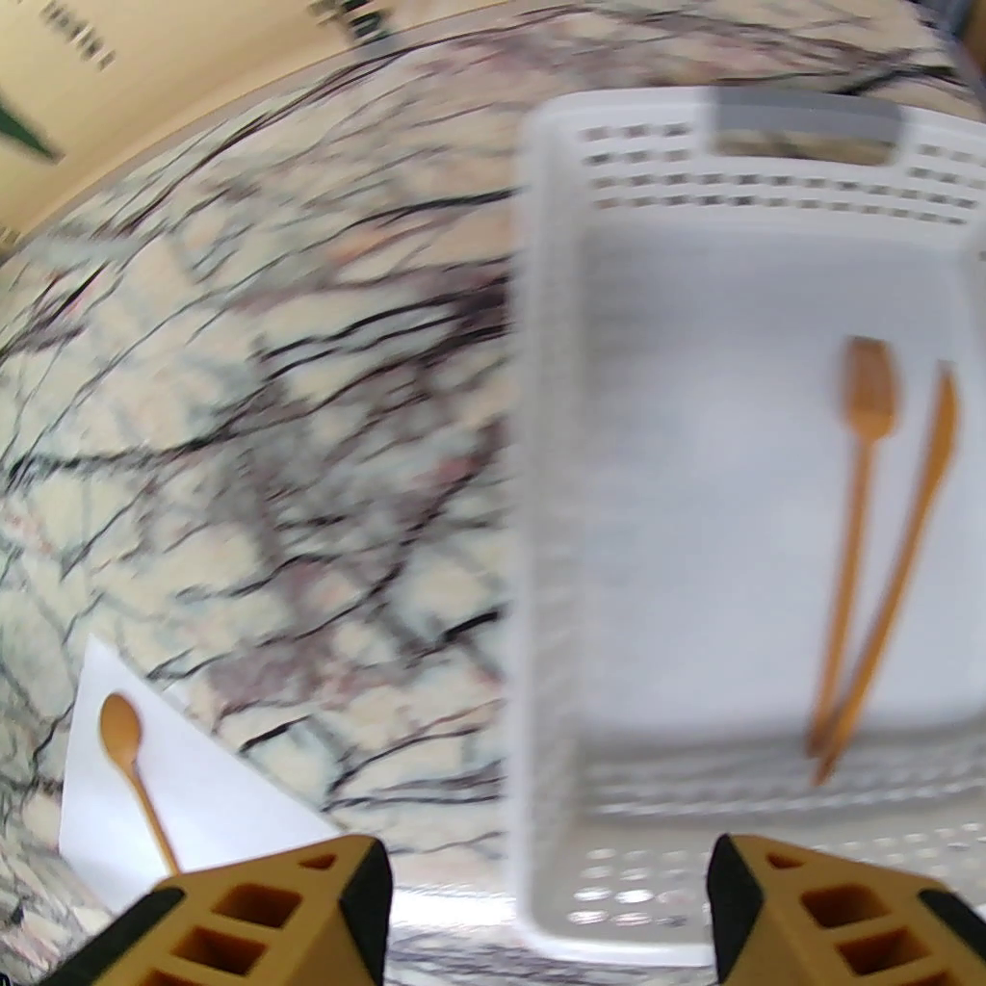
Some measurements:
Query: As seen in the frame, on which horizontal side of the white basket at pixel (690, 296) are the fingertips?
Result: left
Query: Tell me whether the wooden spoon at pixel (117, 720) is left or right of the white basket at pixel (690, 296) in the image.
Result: left
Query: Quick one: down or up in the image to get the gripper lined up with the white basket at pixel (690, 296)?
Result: up
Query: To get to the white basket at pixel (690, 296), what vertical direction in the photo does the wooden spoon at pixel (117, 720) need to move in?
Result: up
